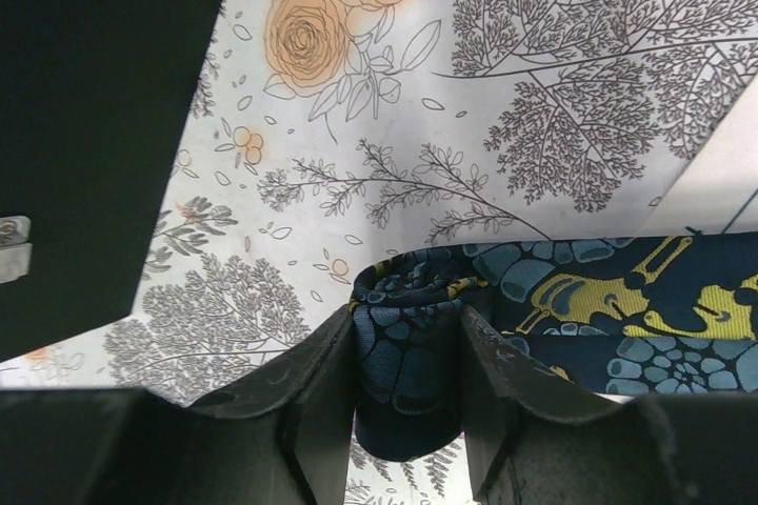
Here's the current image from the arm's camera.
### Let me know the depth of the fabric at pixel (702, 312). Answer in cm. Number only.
13.4

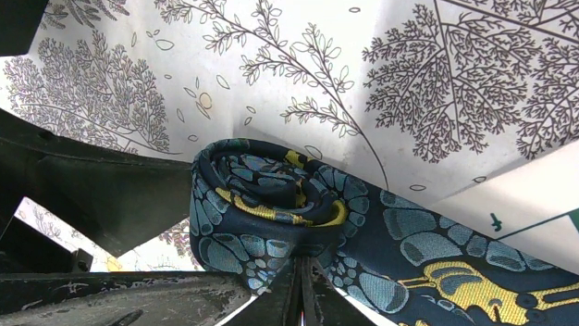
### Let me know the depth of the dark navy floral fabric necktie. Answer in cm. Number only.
14.8

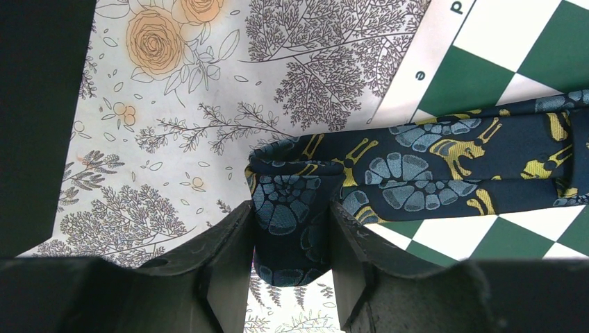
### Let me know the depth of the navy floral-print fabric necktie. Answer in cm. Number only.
15.9

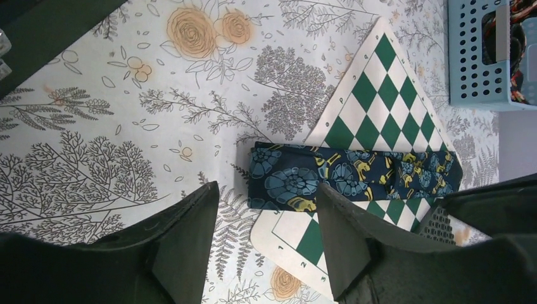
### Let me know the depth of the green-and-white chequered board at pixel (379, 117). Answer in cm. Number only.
35.2

